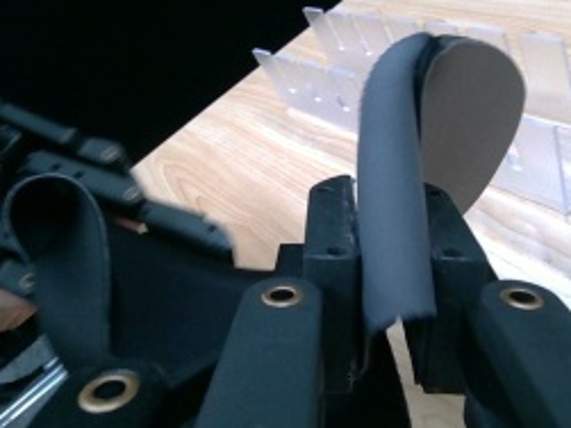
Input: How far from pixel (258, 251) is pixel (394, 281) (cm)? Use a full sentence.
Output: The estimated distance from pixel (258, 251) to pixel (394, 281) is 29.9 centimetres.
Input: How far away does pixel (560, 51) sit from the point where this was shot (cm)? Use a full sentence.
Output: The z-distance from the camera to pixel (560, 51) is 26.9 centimetres.
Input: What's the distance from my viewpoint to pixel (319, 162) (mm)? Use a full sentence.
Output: The depth of pixel (319, 162) is 409 millimetres.
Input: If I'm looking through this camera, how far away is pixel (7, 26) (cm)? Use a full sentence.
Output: Relative to the camera, pixel (7, 26) sits at a depth of 81.1 centimetres.
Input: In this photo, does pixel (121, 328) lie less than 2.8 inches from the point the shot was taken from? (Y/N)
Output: N
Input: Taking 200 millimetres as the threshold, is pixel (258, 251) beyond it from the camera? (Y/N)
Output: Y
